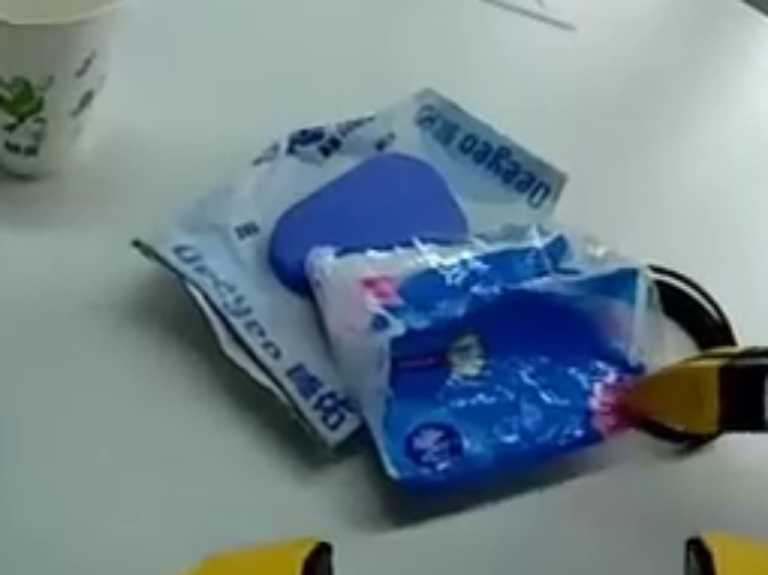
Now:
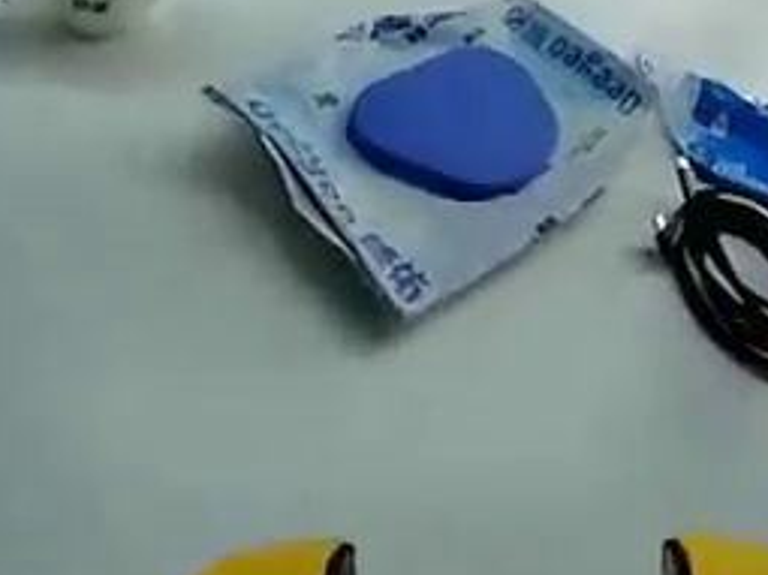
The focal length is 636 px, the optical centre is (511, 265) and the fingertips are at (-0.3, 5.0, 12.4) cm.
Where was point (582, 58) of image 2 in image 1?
[492, 154]
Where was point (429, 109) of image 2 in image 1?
[345, 228]
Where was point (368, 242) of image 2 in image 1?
[294, 374]
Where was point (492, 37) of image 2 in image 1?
[403, 141]
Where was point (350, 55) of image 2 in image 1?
[268, 178]
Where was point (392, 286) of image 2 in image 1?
[318, 416]
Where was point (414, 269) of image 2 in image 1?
[337, 396]
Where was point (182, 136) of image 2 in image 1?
[114, 278]
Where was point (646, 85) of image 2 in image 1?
[554, 174]
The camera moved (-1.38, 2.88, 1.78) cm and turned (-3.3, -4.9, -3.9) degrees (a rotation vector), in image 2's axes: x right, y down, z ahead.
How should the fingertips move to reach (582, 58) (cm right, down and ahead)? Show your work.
Match in image 1: (492, 154)
Lens distortion: too large to triangulate
Estimated depth ≈ 32.0 cm
Right of the camera ≈ 3.7 cm
Down from the camera ≈ -10.9 cm
Offset = (right, down, depth) − fingertips = (3.7, -10.9, 32.0) − (-0.3, 5.0, 12.4) = (4.0, -15.9, 19.6) cm
Between the fingers? no
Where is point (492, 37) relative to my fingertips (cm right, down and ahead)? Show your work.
Match in image 1: (403, 141)
Lens distortion: too large to triangulate
Estimated depth ≈ 30.9 cm
Right of the camera ≈ -1.0 cm
Down from the camera ≈ -11.6 cm
Offset = (right, down, depth) − fingertips = (-1.0, -11.6, 30.9) − (-0.3, 5.0, 12.4) = (-0.7, -16.6, 18.5) cm
Between the fingers? no
